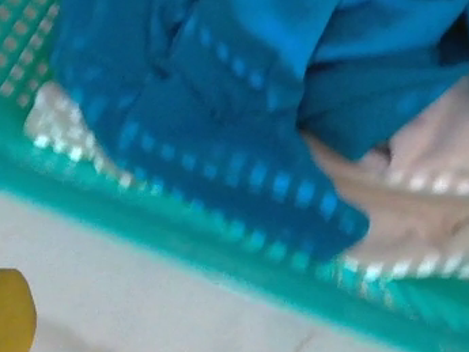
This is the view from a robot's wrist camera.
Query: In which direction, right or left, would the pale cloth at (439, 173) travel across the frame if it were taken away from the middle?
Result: right
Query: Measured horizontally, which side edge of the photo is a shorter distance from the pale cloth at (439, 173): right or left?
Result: right
